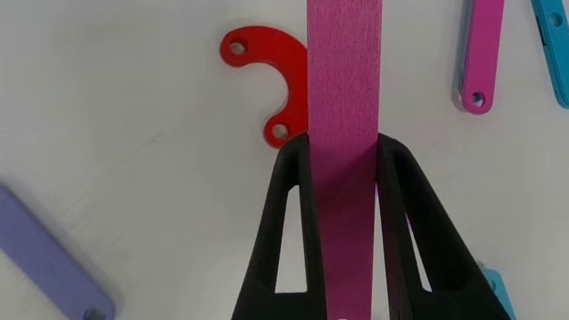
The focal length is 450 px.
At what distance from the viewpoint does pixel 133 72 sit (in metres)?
0.239

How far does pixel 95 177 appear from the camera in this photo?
229 millimetres

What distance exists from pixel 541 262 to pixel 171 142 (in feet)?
0.768

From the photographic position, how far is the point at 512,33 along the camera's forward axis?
28.8 cm

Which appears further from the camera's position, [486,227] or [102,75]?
[486,227]

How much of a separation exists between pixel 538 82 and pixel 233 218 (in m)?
0.216

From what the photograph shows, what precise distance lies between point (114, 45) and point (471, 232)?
0.743ft

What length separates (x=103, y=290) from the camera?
8.76 inches

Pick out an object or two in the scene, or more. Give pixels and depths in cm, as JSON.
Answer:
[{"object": "long pink strip", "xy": [345, 61], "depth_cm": 11.3}]

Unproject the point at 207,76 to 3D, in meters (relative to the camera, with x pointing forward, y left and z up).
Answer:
(0.246, 0.041, 0.045)

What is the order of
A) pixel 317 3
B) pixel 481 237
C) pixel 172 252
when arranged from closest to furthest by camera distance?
pixel 317 3
pixel 172 252
pixel 481 237

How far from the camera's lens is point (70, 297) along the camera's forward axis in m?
0.214

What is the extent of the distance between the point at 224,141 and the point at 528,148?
0.192 meters

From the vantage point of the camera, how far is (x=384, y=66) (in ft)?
0.876

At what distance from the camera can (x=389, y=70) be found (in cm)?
26.7

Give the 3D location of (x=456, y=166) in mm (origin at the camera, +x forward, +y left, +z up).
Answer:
(268, -105, -4)

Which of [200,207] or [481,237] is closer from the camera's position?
[200,207]

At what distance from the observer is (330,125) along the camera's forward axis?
0.117 m
